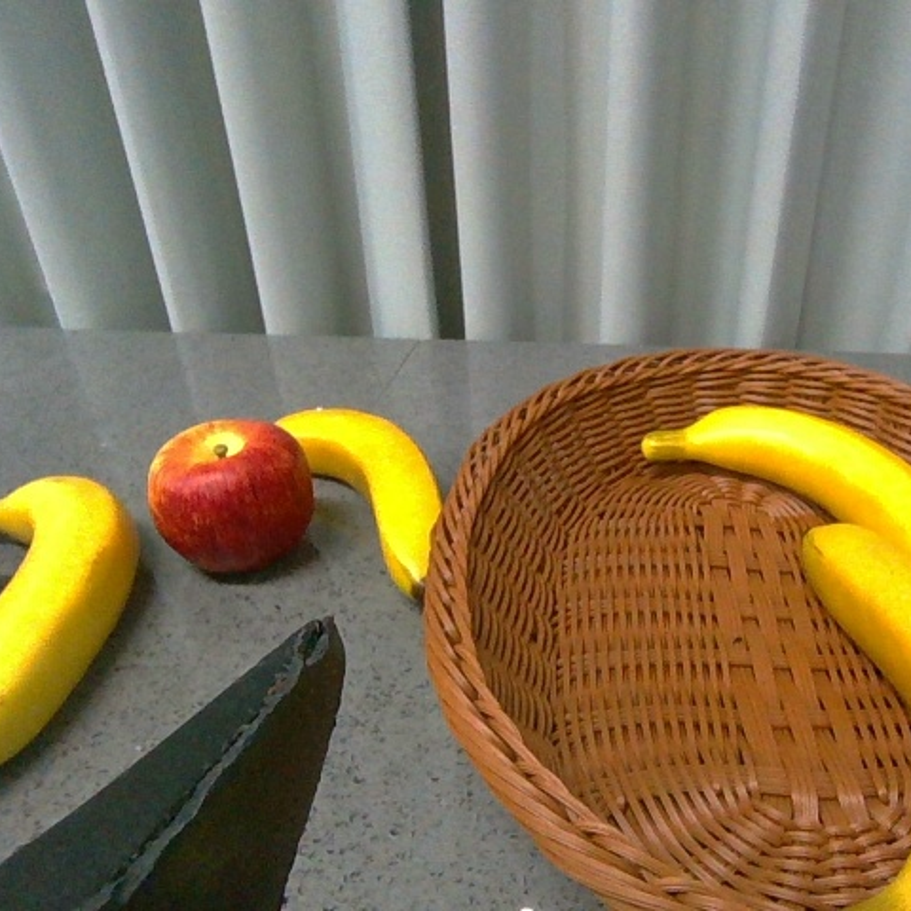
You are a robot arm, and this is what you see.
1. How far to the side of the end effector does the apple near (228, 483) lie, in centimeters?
To be in line with the apple near (228, 483), the fingertips should slide 15.6 cm left.
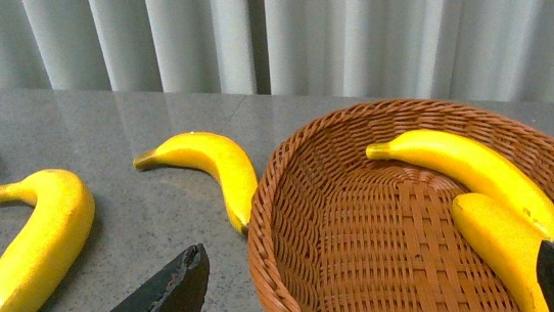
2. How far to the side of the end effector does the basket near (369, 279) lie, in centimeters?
To be in line with the basket near (369, 279), the fingertips should slide 2.1 cm right.
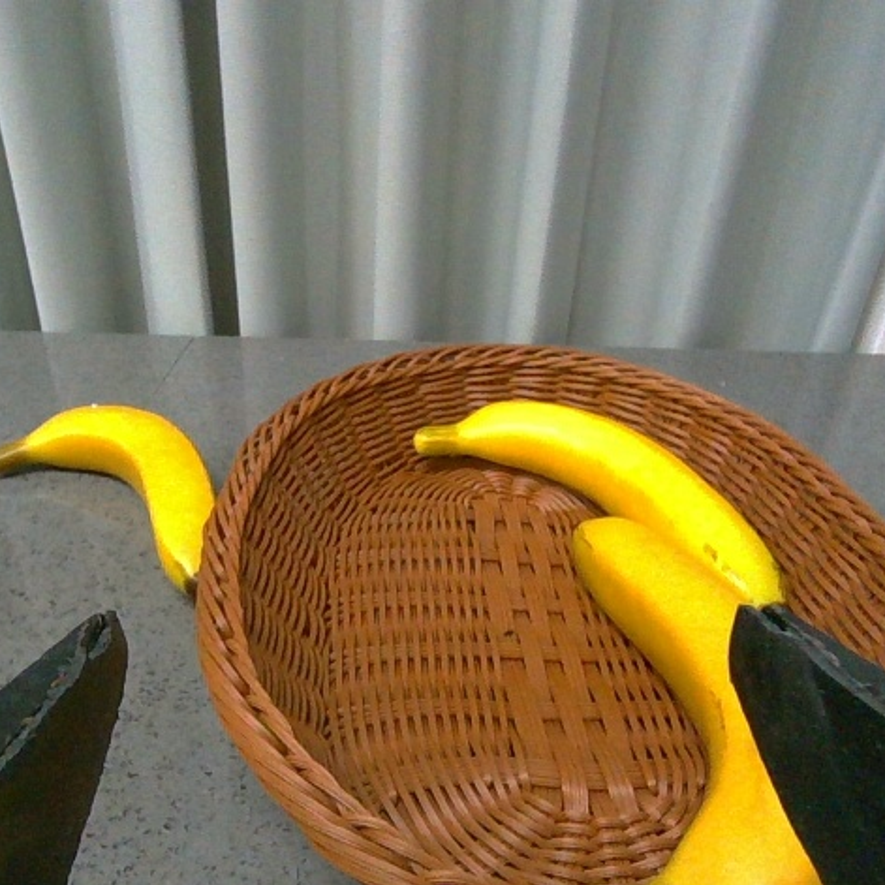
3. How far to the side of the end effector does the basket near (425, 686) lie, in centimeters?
To be in line with the basket near (425, 686), the fingertips should slide 2.1 cm right.
